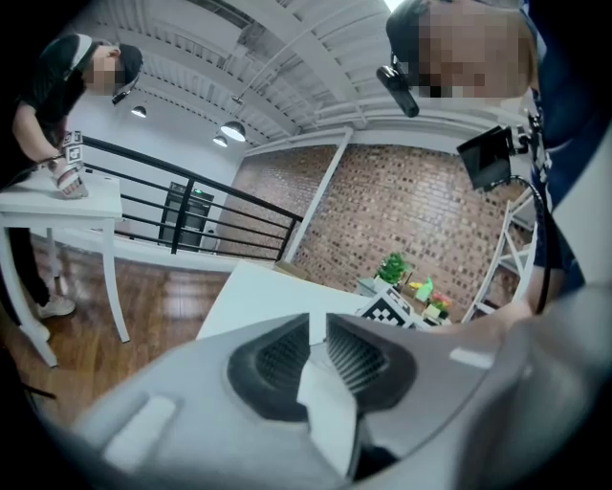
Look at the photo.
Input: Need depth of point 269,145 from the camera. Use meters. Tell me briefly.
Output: The camera is 3.37 metres from point 269,145.
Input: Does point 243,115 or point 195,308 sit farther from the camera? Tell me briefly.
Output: It's point 243,115.
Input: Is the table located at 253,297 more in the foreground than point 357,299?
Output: yes
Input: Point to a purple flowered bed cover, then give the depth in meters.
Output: I don't see any purple flowered bed cover in this image.
